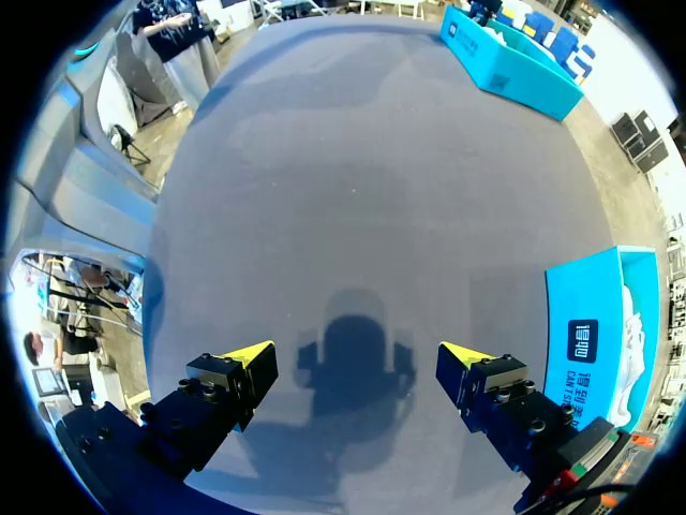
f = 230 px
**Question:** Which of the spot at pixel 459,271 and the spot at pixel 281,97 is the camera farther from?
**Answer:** spot at pixel 281,97

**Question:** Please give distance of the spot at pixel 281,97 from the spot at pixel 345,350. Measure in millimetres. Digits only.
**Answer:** 437

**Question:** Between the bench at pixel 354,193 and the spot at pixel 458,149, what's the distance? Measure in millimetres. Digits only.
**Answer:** 184

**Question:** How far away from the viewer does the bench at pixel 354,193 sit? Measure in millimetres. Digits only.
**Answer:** 275

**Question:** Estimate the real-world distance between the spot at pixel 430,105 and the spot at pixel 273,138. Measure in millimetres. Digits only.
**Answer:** 275

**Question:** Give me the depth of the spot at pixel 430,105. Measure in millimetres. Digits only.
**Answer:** 314

